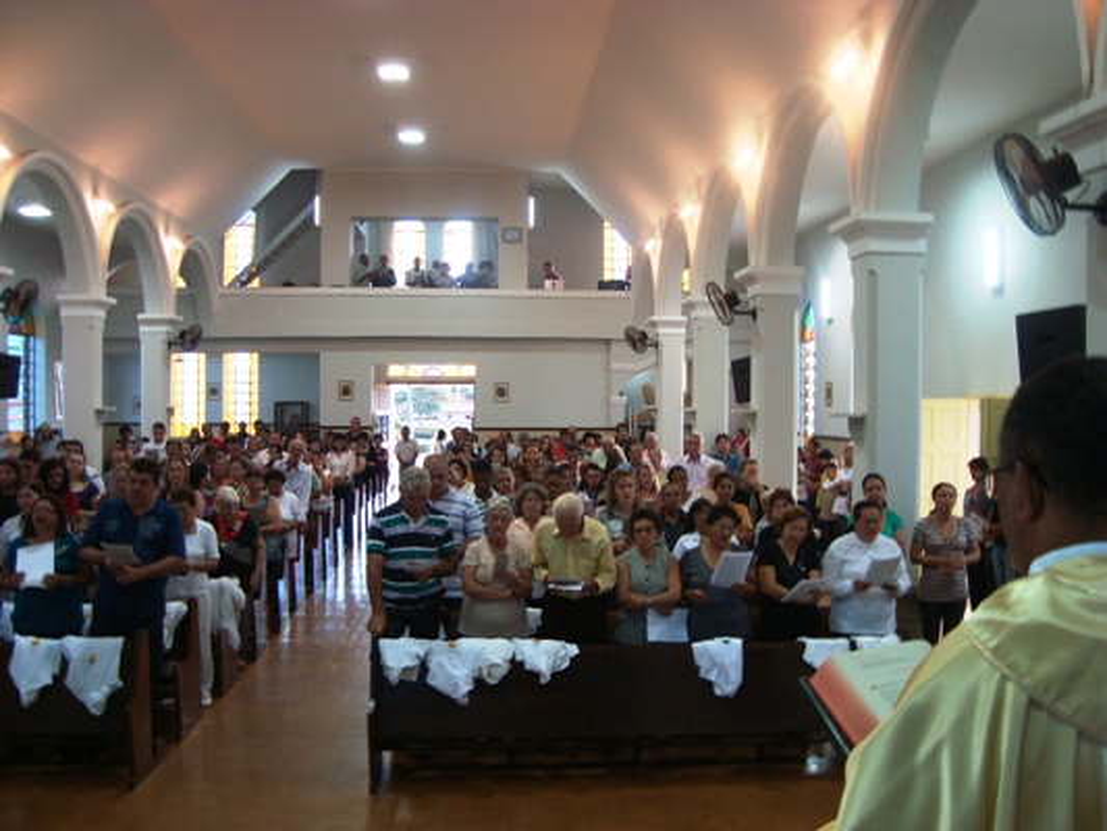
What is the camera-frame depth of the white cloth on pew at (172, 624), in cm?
639.5
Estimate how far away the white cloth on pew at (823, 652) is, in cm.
567.6
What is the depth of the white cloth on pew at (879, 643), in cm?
574.8
